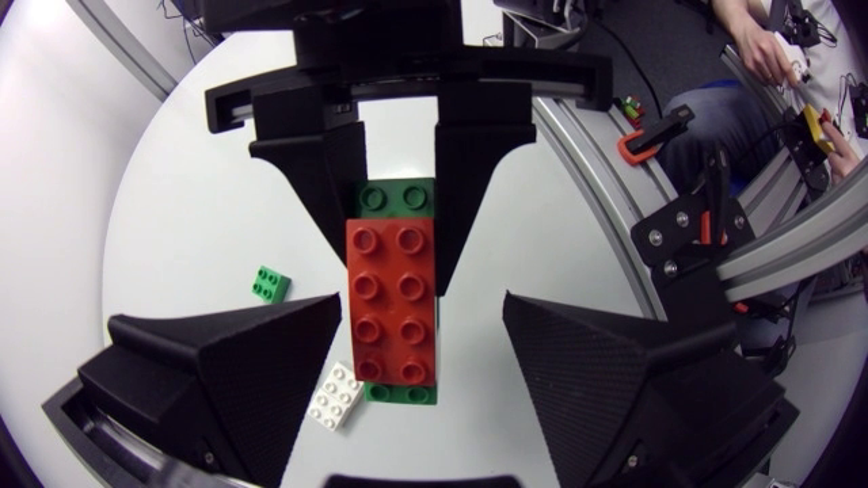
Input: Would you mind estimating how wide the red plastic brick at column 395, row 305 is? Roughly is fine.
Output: I'd say 30 mm.
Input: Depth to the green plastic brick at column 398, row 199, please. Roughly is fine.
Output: 114 mm or so.
